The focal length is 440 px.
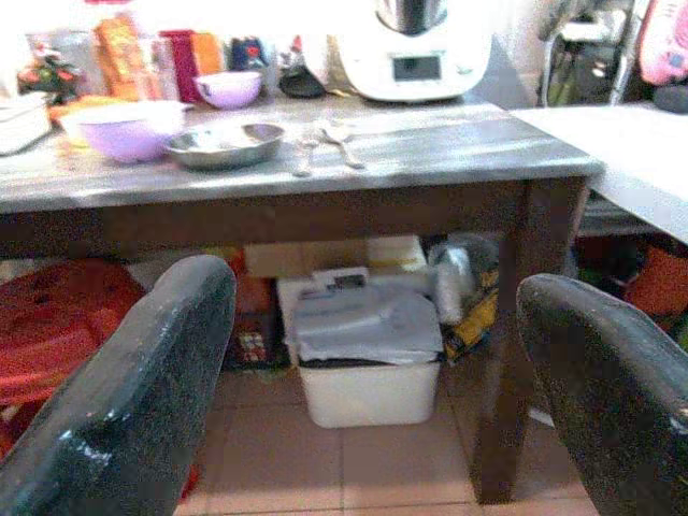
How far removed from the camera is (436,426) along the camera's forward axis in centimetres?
104.6

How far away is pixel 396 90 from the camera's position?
82.3 cm

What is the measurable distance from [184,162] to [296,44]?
0.603 m

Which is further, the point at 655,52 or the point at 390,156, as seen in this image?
the point at 655,52

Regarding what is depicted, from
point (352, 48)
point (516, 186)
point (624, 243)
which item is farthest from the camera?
point (624, 243)

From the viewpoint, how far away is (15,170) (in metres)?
0.611

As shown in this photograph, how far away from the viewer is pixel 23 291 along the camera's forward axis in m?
0.831

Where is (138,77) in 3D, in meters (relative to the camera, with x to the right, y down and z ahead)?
(-0.361, -0.310, 0.745)

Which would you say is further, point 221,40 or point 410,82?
point 221,40

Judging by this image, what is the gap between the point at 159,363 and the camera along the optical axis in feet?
0.209

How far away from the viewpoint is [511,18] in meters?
1.057

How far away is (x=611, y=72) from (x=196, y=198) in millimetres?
780

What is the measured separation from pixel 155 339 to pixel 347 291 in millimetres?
1011

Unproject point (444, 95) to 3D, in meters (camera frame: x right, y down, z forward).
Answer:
(0.181, -0.305, 0.816)

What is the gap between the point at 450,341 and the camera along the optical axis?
1.151 meters

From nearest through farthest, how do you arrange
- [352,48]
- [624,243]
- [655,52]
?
[655,52], [352,48], [624,243]

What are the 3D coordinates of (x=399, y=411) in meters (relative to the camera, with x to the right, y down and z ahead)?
(0.122, 0.365, 1.037)

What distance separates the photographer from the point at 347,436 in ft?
3.407

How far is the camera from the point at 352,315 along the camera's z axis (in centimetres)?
99.4

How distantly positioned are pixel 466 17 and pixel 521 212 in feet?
1.657

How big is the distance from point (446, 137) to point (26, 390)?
30.74 inches

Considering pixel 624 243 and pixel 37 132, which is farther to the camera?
pixel 624 243

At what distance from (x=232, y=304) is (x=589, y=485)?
3.11 inches
